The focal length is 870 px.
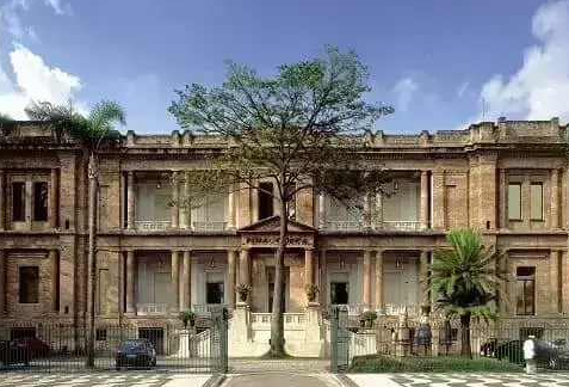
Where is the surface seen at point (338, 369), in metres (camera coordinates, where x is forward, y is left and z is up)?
(29.74, -1.83, -6.00)

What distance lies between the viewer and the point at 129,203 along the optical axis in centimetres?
5130

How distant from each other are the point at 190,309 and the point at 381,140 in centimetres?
1484

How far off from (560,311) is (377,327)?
12.3 metres

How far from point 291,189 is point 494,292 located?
14034 mm

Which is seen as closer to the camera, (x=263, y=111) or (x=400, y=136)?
(x=263, y=111)

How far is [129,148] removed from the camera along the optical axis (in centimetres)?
5085

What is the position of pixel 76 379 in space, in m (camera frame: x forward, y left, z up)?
(27.97, 6.68, -5.97)

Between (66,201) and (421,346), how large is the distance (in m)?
23.0

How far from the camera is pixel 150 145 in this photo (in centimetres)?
5098

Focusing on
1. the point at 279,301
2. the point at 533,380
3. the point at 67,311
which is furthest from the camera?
the point at 67,311

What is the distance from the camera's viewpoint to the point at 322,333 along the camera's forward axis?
137 feet

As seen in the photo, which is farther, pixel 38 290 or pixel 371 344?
pixel 38 290

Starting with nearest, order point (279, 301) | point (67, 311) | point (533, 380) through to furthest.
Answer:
point (533, 380)
point (279, 301)
point (67, 311)

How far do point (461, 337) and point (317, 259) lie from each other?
13329 mm

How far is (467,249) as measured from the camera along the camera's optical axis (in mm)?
37022

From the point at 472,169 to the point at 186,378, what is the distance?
2765 centimetres

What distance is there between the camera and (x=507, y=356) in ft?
114

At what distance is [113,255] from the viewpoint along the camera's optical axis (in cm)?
5101

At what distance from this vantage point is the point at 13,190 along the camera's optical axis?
50.8 metres

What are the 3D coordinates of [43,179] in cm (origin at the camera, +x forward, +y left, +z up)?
(5082, 1414, 80)

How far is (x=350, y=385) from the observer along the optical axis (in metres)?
24.9
